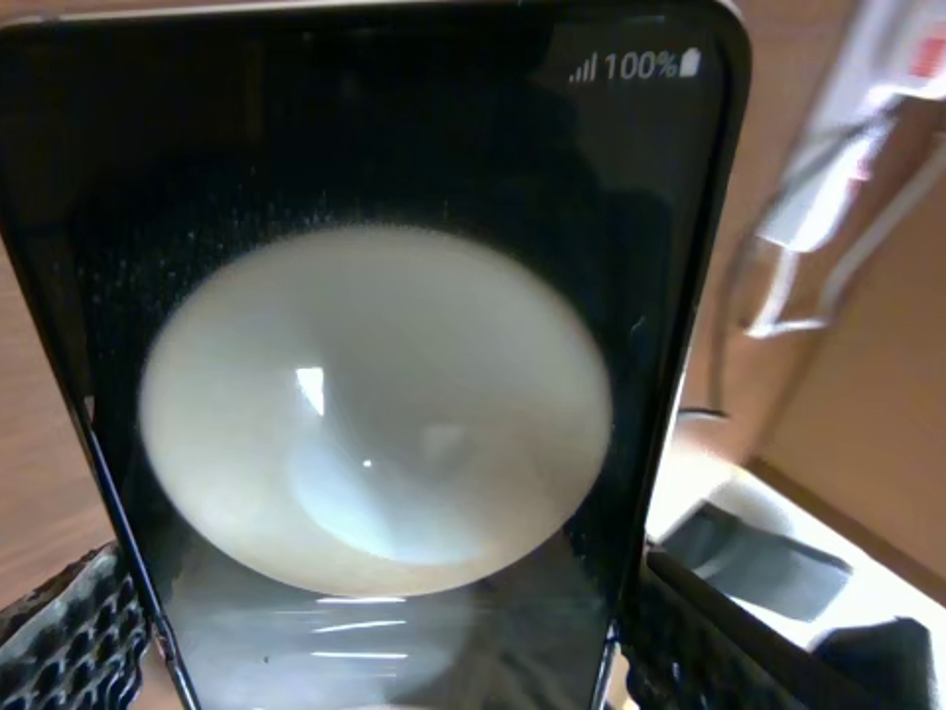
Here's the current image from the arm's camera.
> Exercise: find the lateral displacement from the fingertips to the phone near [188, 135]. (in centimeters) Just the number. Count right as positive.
-1.9
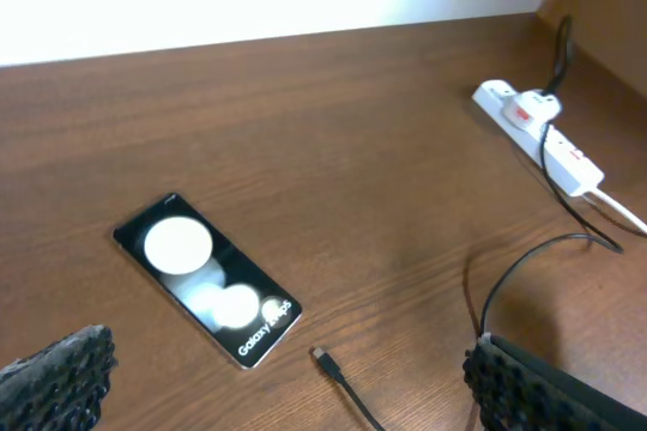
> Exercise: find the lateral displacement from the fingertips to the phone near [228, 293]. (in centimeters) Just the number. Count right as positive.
-5.9
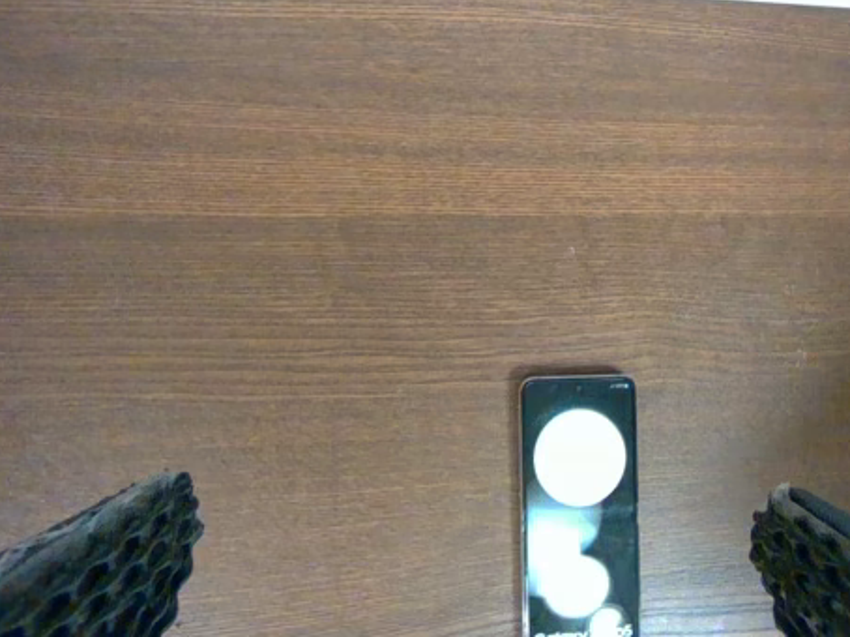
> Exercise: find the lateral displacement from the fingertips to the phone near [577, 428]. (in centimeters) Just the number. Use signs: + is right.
+5.3
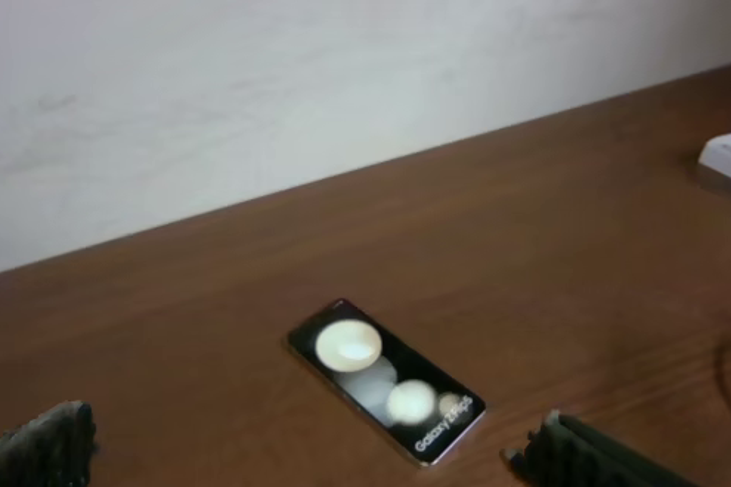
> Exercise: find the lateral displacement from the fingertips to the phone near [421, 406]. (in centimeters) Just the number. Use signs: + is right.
+7.5
